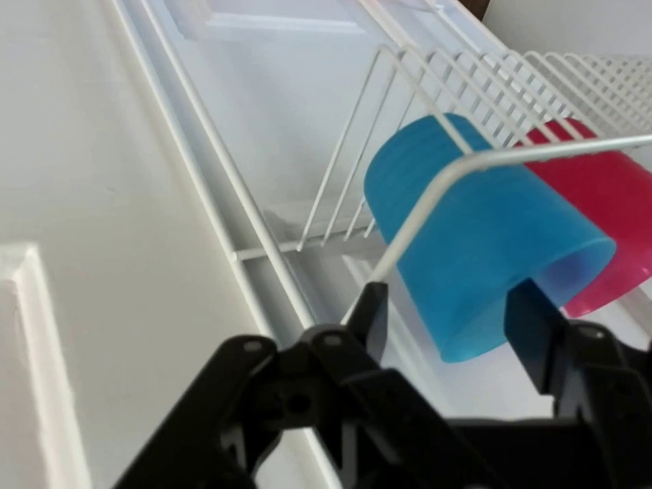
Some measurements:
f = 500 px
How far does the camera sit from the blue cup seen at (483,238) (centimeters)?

Roughly 15.1 cm.

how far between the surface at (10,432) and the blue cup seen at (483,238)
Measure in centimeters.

Around 17.1 cm.

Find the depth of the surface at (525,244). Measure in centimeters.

The surface at (525,244) sits about 14.6 cm away.

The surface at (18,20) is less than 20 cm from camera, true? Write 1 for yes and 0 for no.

0

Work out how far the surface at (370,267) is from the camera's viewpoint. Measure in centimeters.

Around 26.8 cm.

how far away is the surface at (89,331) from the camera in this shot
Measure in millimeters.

I'd say 201 mm.

